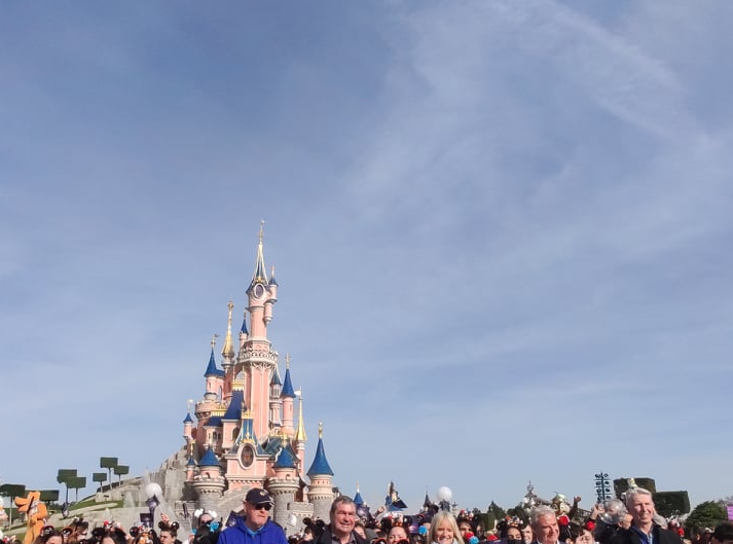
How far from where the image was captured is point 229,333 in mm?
74571

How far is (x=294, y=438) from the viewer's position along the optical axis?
64.4 meters

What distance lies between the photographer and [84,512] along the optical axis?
49.5 m

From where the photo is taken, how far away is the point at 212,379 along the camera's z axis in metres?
68.3

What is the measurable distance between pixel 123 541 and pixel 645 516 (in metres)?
5.01

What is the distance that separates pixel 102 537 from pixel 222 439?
183 ft

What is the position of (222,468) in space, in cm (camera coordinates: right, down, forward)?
(-1187, 1639, 5546)

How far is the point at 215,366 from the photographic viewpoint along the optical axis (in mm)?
69443

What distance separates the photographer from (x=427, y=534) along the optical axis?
799 centimetres

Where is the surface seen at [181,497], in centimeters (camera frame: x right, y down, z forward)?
(-1524, 1874, 5505)

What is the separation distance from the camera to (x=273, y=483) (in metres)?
51.1

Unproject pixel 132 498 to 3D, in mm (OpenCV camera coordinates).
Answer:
(-19579, 19107, 55712)

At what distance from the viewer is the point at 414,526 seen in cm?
1272

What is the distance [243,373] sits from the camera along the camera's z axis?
210 feet

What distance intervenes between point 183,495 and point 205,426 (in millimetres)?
11275
